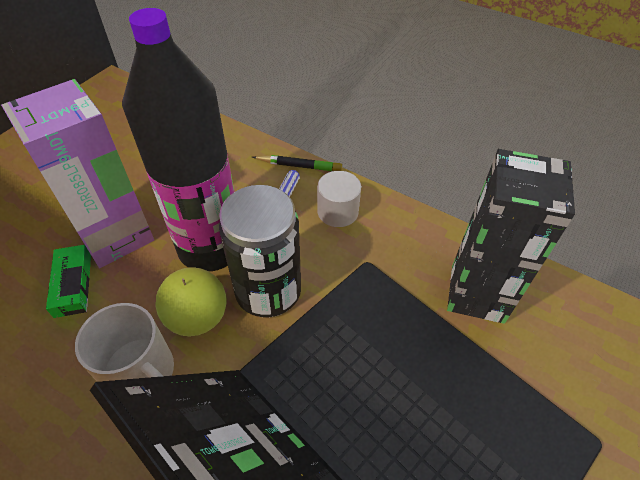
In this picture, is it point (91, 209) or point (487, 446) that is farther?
point (91, 209)

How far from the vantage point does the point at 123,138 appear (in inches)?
30.68

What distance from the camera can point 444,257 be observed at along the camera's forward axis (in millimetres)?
642

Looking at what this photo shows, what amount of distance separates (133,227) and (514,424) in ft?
1.614

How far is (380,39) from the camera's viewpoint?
2.687 meters

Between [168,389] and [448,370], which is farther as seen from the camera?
[448,370]

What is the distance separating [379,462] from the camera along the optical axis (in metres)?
0.474

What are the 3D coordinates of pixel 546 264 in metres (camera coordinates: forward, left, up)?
(0.637, -0.295, -0.032)

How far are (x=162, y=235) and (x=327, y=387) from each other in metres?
0.307

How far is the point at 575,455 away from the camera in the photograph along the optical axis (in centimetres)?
48.1

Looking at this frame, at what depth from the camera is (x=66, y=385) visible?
531 millimetres

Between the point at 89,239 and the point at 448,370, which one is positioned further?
the point at 89,239

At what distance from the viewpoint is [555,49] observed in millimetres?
2643

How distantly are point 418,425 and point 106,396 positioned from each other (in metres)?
0.302

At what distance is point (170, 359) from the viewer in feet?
1.752

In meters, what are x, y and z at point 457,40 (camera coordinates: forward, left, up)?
(2.688, -0.755, 1.096)

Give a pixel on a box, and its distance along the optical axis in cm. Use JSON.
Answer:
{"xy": [82, 168], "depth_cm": 51.7}

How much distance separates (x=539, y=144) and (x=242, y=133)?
1.780 metres
